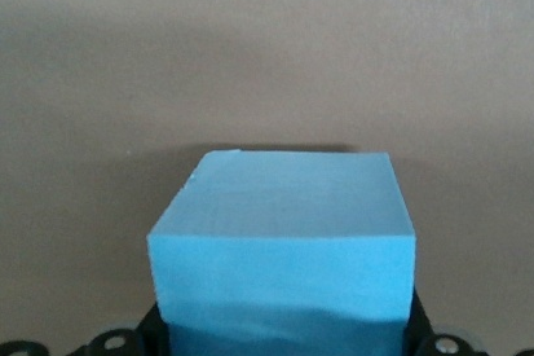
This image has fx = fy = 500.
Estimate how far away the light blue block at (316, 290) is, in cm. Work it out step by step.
Actual span ≈ 5.8 cm
Edges: (156, 289), (411, 291)
Span in the image = √((411 − 156)² + (291 − 289)²) = 255 px
Distance from the camera = focal length × actual span / span in the image = 500 × 5.8 / 255 = 11.4 cm
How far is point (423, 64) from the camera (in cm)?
18.0
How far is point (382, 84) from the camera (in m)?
0.18
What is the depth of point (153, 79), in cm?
17.3
